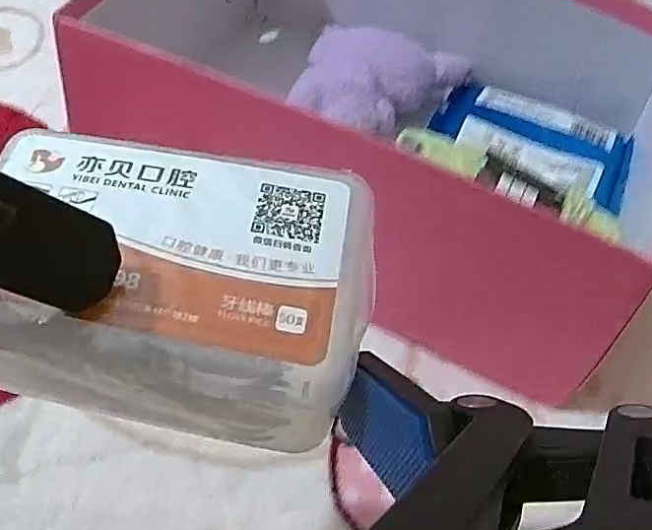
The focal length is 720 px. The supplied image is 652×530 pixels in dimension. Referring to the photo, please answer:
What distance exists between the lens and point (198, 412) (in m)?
0.124

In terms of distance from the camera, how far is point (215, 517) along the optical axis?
10.96 inches

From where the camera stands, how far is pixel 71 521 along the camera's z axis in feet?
0.866

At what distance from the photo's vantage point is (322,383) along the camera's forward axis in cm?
12.1

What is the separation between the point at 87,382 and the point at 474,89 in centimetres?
37.9

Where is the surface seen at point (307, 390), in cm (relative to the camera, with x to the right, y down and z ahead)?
(-0.3, 2.1, 12.1)

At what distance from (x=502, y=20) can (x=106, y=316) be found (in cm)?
37.0

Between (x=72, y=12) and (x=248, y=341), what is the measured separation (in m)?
0.253

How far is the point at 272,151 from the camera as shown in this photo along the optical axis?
30.2 cm

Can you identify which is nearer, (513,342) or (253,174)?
(253,174)

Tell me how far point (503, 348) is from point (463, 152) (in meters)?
0.090

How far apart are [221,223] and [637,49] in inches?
14.14

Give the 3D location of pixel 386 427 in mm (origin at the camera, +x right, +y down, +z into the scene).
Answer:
(11, 27, 121)

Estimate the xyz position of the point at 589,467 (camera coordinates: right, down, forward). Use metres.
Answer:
(0.035, 0.026, 0.088)

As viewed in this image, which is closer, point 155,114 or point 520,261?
point 520,261

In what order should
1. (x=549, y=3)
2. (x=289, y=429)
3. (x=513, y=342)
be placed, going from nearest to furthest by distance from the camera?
(x=289, y=429), (x=513, y=342), (x=549, y=3)

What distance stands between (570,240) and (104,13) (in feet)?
0.797

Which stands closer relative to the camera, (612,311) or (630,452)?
(630,452)

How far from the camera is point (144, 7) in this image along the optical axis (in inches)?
14.58

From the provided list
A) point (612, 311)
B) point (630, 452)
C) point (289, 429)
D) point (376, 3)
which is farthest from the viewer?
point (376, 3)

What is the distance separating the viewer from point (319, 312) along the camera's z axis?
12.3 cm

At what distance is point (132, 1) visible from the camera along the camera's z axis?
0.357m

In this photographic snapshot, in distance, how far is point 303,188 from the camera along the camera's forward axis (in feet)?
0.437
